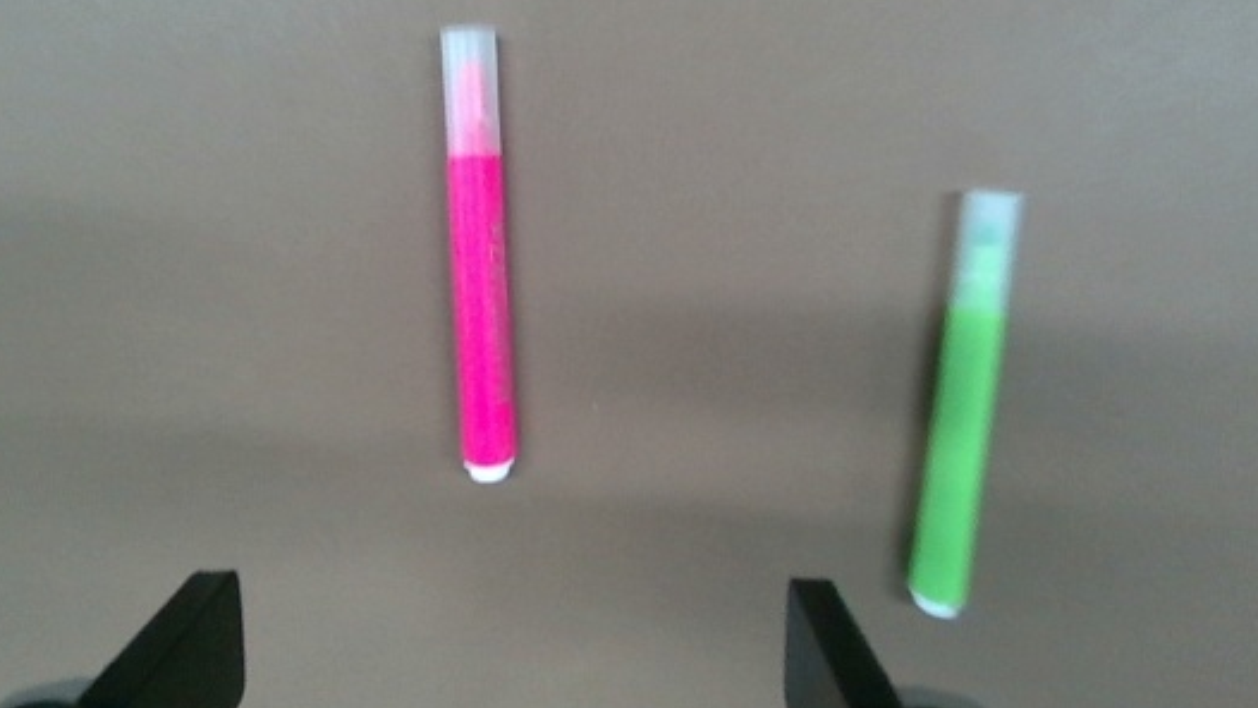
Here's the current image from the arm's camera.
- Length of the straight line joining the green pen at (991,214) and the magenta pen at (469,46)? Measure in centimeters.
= 15.8
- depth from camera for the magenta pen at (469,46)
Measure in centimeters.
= 25.8
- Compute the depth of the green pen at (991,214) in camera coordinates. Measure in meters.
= 0.269
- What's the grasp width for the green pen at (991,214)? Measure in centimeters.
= 1.7
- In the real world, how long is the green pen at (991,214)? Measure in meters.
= 0.130
